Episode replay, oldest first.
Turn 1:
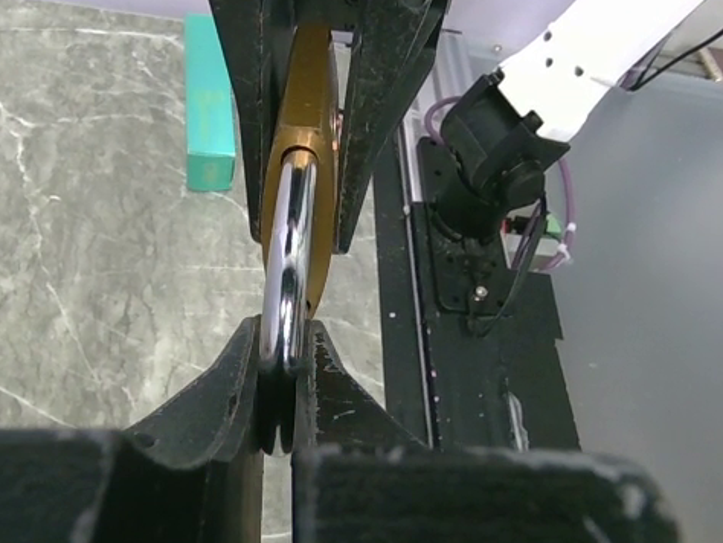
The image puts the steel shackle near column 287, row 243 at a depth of 11.5 centimeters.
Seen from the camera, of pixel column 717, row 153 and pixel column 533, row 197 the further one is pixel column 717, row 153.
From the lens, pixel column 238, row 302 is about 47.3 centimeters away.
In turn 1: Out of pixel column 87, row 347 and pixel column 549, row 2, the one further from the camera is pixel column 549, row 2.
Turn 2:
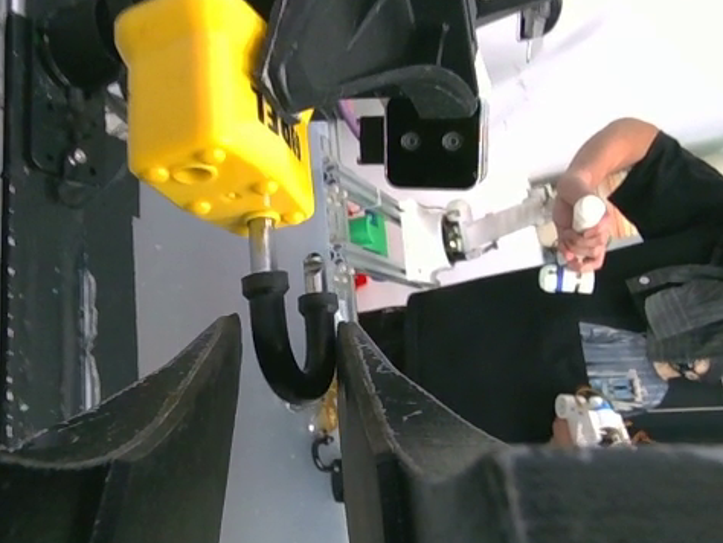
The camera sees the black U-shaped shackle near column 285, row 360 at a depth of 12.9 centimeters.
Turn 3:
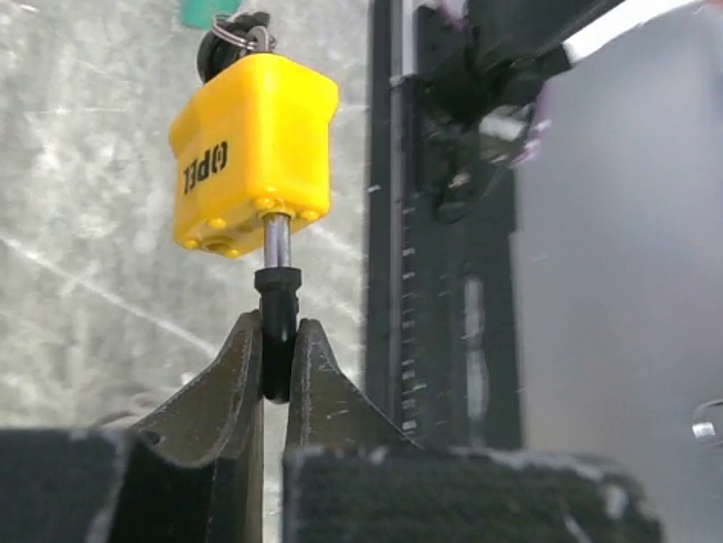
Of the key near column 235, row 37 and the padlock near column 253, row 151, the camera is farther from the key.
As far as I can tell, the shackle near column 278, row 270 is 12.9 centimeters from the camera.
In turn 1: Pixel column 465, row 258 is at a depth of 53.7 centimeters.
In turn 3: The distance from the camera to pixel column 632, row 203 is 67.0 centimeters.
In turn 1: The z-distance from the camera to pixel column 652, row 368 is 53.7 centimeters.
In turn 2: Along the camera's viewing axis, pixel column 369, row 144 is 27.2 centimeters out.
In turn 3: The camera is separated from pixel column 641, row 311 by 63.4 centimeters.
